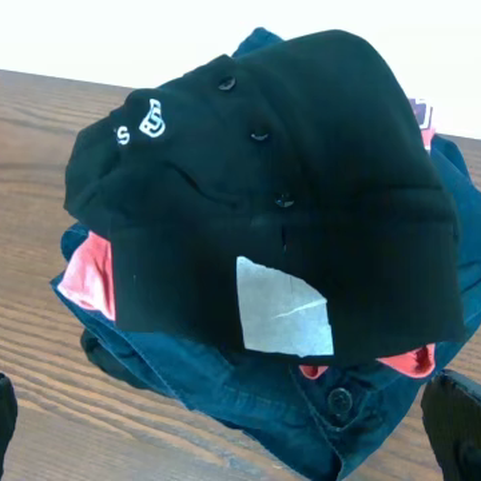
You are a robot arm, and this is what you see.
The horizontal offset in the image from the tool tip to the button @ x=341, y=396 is 7.1 cm to the right.
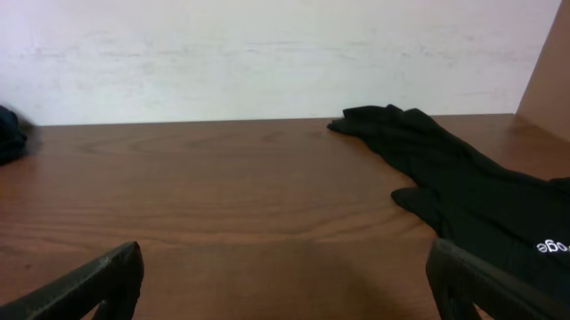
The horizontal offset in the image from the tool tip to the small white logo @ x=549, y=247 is 28.1 cm to the right.
